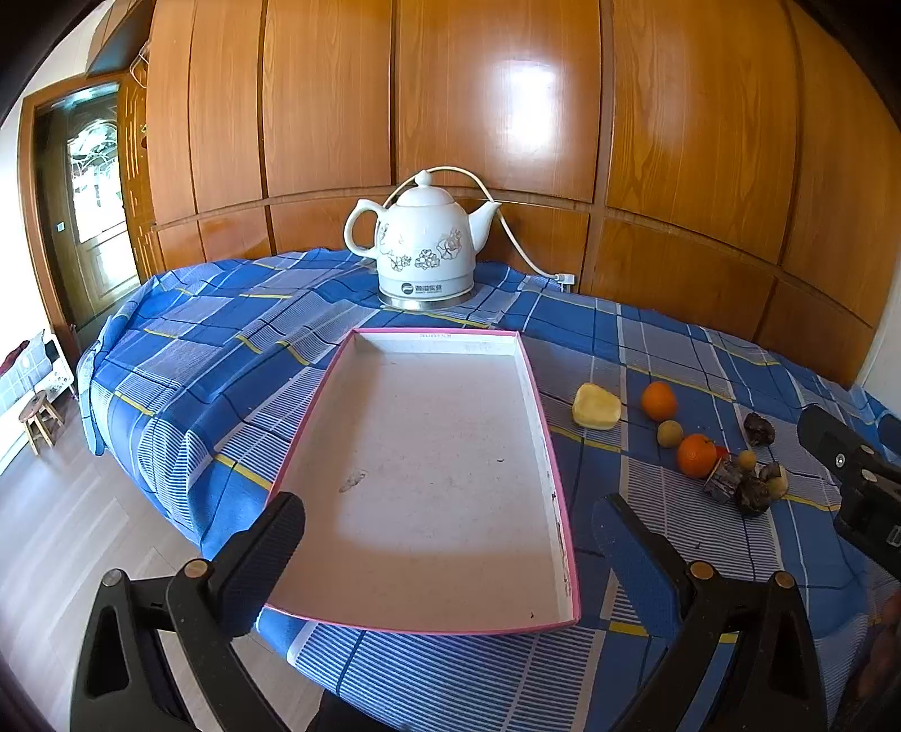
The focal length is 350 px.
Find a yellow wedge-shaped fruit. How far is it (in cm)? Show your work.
Pixel: (596, 407)
Edges: (591, 428), (603, 388)
Size in pixels = sqrt((603 - 591)^2 + (428 - 388)^2) = 42 px
True size ≈ 3.6 cm
Depth = focal length * true size / size in pixels = 350 * 3.6 / 42 = 30.0 cm
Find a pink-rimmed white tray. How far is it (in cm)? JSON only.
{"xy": [420, 463], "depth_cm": 26.0}
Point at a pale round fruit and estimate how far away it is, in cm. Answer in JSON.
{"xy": [670, 433], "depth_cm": 27.1}
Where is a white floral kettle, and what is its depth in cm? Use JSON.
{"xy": [427, 248], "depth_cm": 43.2}
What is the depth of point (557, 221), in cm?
52.8
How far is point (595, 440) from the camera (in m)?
0.286
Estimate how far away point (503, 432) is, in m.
0.288
